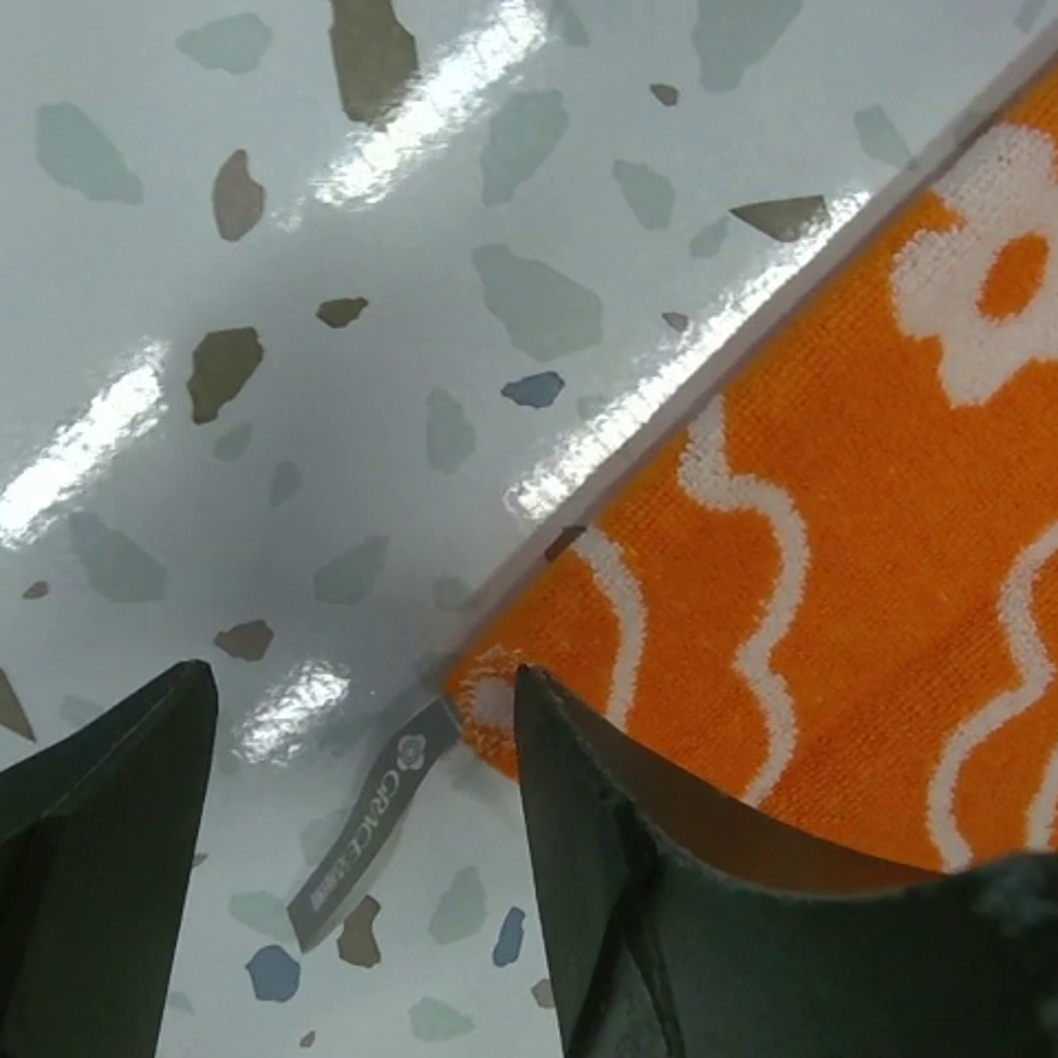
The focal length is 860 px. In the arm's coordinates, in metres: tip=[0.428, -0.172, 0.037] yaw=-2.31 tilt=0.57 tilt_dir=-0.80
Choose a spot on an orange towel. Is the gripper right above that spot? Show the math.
Orange towel: at (832, 605)
Where the gripper would land: (361, 629)
Offset right in the image ≈ 0.092 m
Offset up in the image ≈ 0.006 m
Image right, in the arm's axes = (cos(yaw), sin(yaw)) = (cos(-2.31), sin(-2.31)) = (-0.674, -0.739)
Image up, in the arm's axes = (-sin(yaw), cos(yaw)) = (0.739, -0.674)
Move = offset right × image right + offset up × image up = 0.092 × (-0.674, -0.739) + 0.006 × (0.739, -0.674) = (-0.058, -0.072) m
New position = tip + move = (0.428, -0.172) + (-0.058, -0.072) = (0.370, -0.244) m
Length of the move = √((-0.058)² + (-0.072)²) = 0.092 m
Lined up (within 0.02 m)? 0.092 ≥ 0.02, so no
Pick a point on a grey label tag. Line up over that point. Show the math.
Grey label tag: at (411, 750)
Where the gripper would land: (361, 629)
Offset right in the image ≈ 0.010 m
Offset up in the image ≈ -0.027 m
Image right, in the arm's axes = (cos(yaw), sin(yaw)) = (cos(-2.31), sin(-2.31)) = (-0.674, -0.739)
Image up, in the arm's axes = (-sin(yaw), cos(yaw)) = (0.739, -0.674)
Move = offset right × image right + offset up × image up = 0.010 × (-0.674, -0.739) + (-0.027) × (0.739, -0.674) = (-0.027, 0.011) m
New position = tip + move = (0.428, -0.172) + (-0.027, 0.011) = (0.401, -0.161) m
Length of the move = √((-0.027)² + 0.011²) = 0.029 m
Lined up before moving (within 0.02 m)? 0.029 ≥ 0.02, so no
